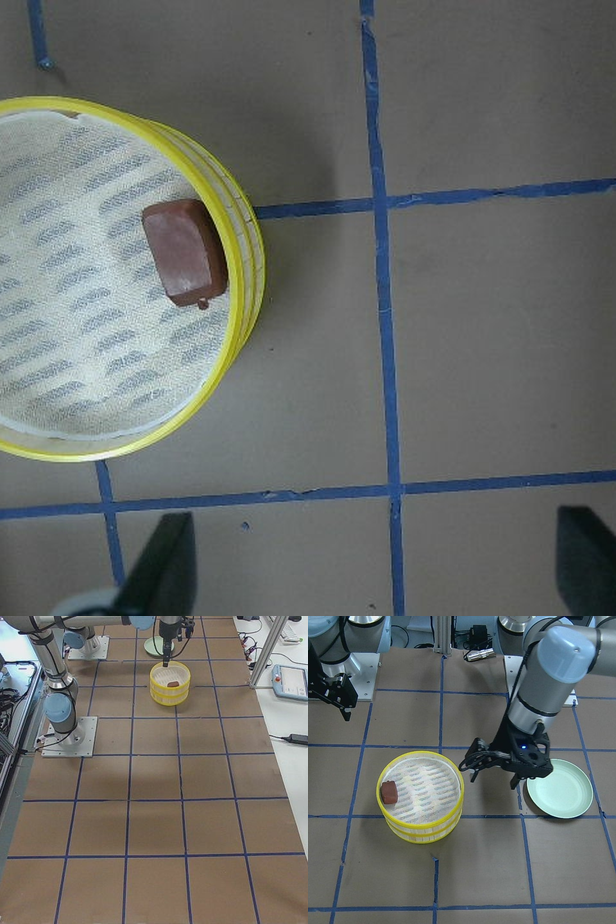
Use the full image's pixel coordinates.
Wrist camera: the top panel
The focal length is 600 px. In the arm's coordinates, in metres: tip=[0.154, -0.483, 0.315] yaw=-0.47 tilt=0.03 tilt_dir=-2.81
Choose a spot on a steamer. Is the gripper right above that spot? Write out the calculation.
Steamer: at (243, 276)
Where the gripper would land: (350, 329)
Gap right in the image ≈ -0.067 m
Gap up in the image ≈ 0.051 m
Image right, in the arm's axes = (cos(yaw), sin(yaw)) = (cos(-0.47), sin(-0.47)) = (0.892, -0.453)
Image up, in the arm's axes = (-sin(yaw), cos(yaw)) = (0.453, 0.892)
Move = gap right × image right + gap up × image up = -0.067 × (0.892, -0.453) + 0.051 × (0.453, 0.892) = (-0.037, 0.076) m
New position = tip + move = (0.154, -0.483) + (-0.037, 0.076) = (0.117, -0.407) m
Length of the move = √((-0.037)² + 0.076²) = 0.085 m
Lined up (within 0.02 m)? 0.085 ≥ 0.02, so no
